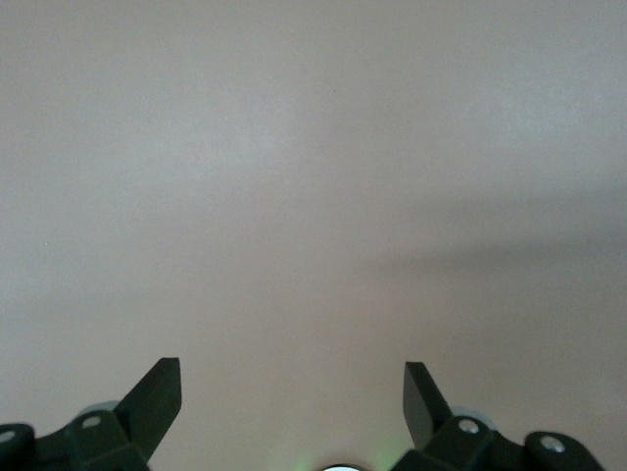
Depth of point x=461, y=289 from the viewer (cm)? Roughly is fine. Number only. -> 61
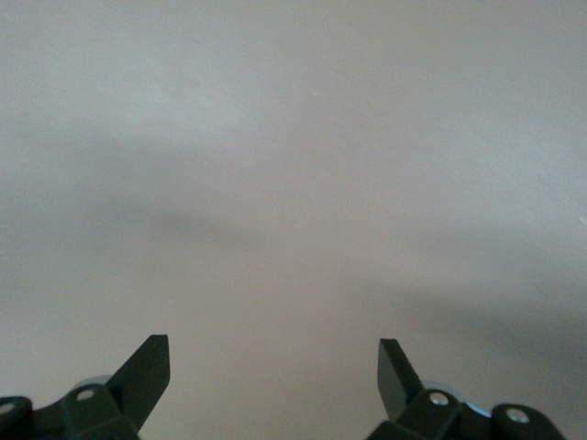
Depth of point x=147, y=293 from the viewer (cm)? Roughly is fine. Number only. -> 46
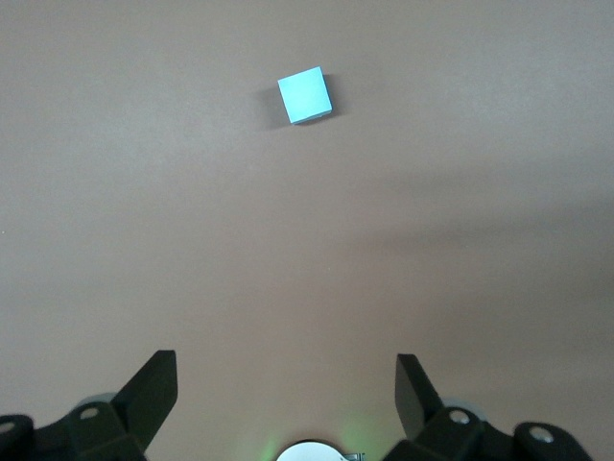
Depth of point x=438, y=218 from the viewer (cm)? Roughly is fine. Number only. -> 61
